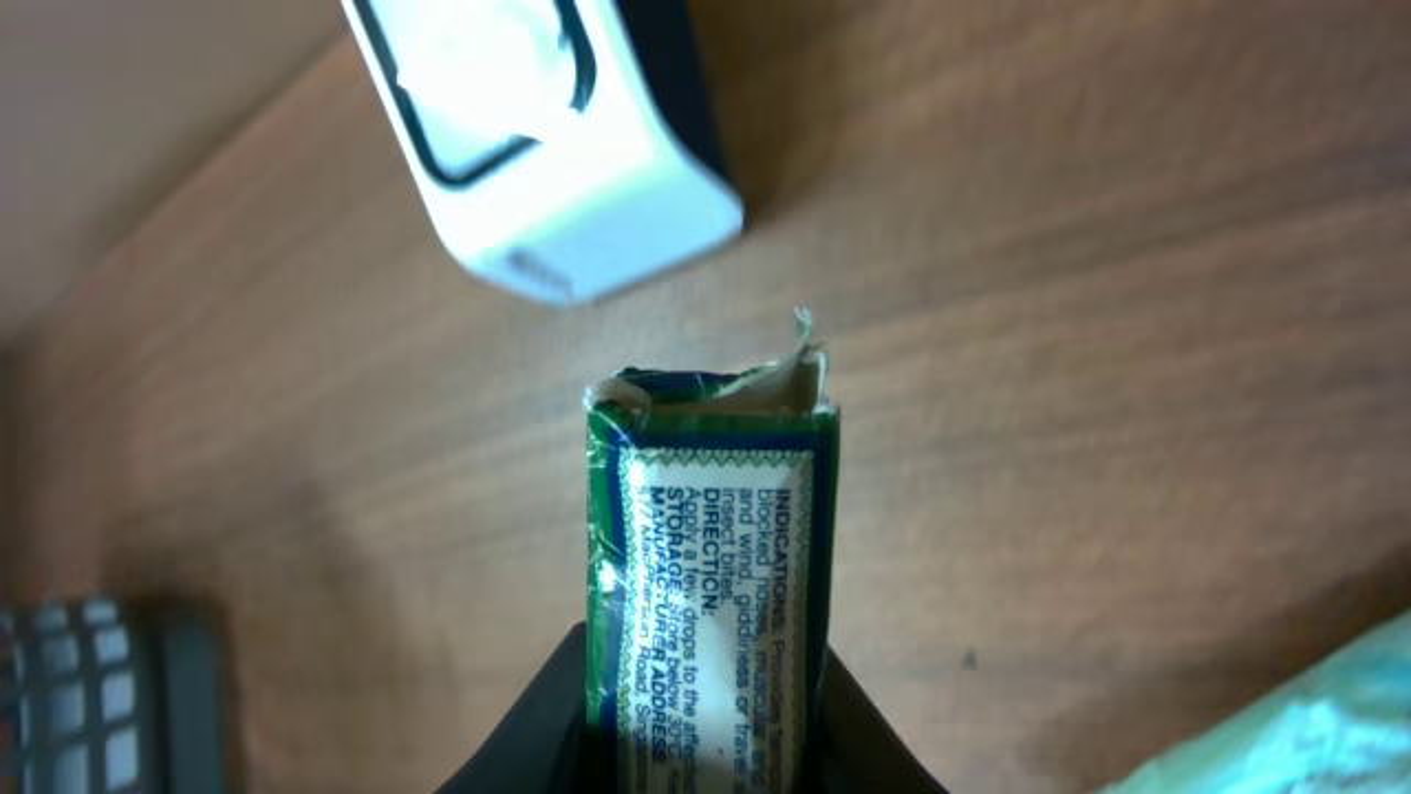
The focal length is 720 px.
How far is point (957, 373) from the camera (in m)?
0.197
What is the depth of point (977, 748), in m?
0.191
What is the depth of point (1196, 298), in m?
0.167
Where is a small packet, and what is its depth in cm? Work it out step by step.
Position in the image: (713, 444)
Edge pixels: (590, 553), (831, 552)
Span in pixels = √((831 − 590)² + (553 − 552)²) = 241 px
Physical span ≈ 2.2 cm
Depth = focal length × physical span ÷ span in pixels = 720 × 2.2 ÷ 241 = 6.6 cm
